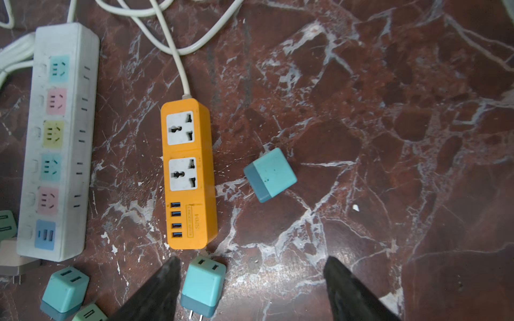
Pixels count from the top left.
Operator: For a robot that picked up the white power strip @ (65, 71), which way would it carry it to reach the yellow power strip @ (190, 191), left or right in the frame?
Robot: Right.
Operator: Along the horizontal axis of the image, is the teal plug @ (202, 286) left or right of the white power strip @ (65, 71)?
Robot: Right.
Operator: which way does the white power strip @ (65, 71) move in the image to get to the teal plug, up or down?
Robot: Down.
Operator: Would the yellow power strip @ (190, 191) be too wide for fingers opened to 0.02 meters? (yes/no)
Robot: Yes.
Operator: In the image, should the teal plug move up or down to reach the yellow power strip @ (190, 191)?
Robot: Up.
